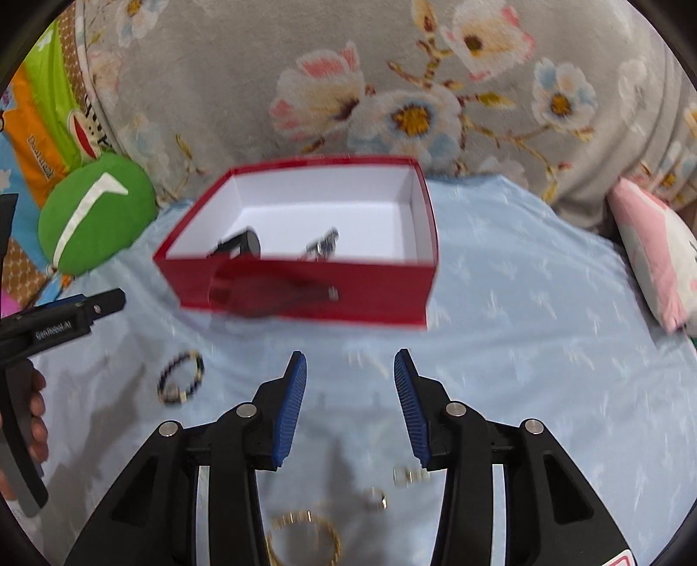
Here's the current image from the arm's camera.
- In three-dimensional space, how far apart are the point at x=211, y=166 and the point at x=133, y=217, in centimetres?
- Approximately 24.4 centimetres.
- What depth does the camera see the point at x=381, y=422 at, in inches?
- Approximately 8.3 inches.
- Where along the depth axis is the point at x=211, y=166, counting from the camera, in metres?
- Approximately 0.492 metres.
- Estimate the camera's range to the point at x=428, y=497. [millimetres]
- Approximately 158 millimetres.
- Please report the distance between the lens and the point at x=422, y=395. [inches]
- Approximately 3.3 inches.
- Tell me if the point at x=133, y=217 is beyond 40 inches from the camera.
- Nope.
